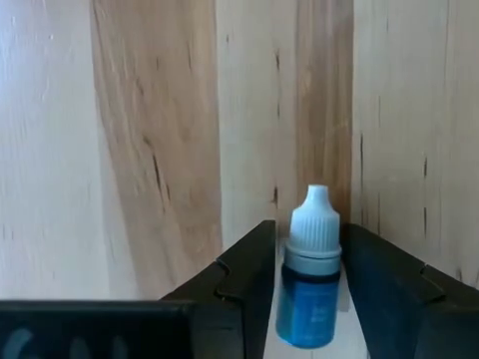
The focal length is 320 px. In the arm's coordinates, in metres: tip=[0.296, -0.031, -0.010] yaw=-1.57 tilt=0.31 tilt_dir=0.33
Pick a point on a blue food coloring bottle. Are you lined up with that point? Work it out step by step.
Blue food coloring bottle: at (308, 284)
Where the gripper would land: (316, 238)
Error right in the image ~ -0.001 m
Error up in the image ~ -0.007 m
Image right, in the arm's axes = (cos(yaw), sin(yaw)) = (cos(-1.57), sin(-1.57)) = (0.001, -1.000)
Image up, in the arm's axes = (-sin(yaw), cos(yaw)) = (1.000, 0.001)
Move = error right * image right + error up * image up = -0.001 * (0.001, -1.000) + (-0.007) * (1.000, 0.001) = (-0.007, 0.001) m
New position = tip + move = (0.296, -0.031) + (-0.007, 0.001) = (0.289, -0.030) m
Distance to move = sqrt((-0.007)**2 + 0.001**2) = 0.007 m
Lined up (within 0.02 m)? 0.007 < 0.02, so yes
